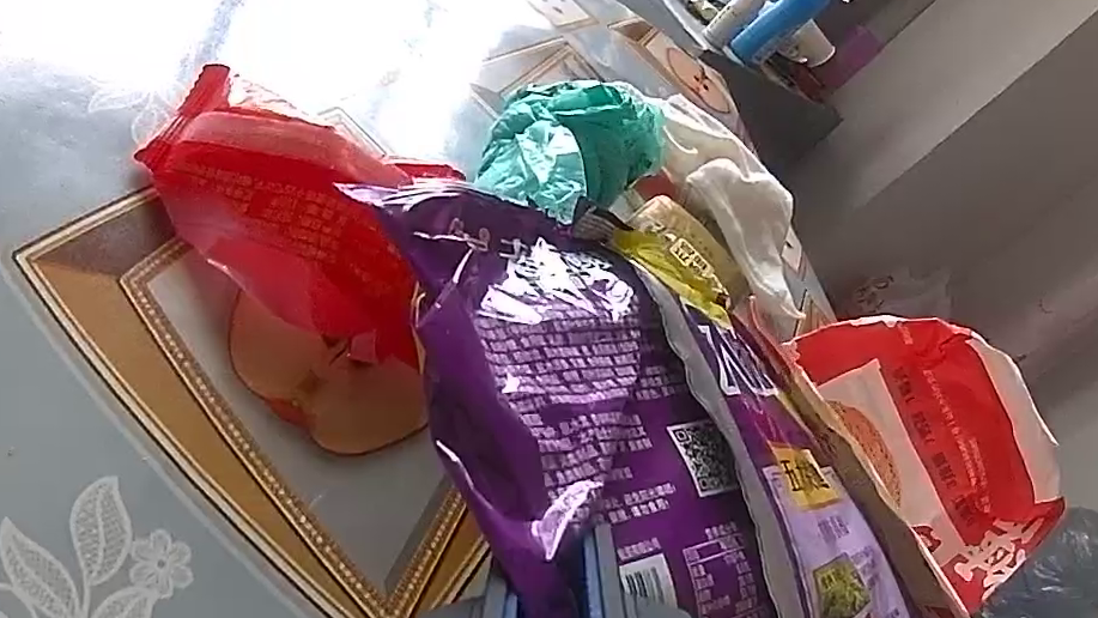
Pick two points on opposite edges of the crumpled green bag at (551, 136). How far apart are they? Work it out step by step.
Actual size ~ 6.2 cm
Edge pixels: (497, 116), (652, 174)
Size in pixels = sqrt((652 - 497)**2 + (174 - 116)**2) = 165 px
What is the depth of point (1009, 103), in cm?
119.0
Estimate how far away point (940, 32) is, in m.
1.265
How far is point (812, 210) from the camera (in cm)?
147.4
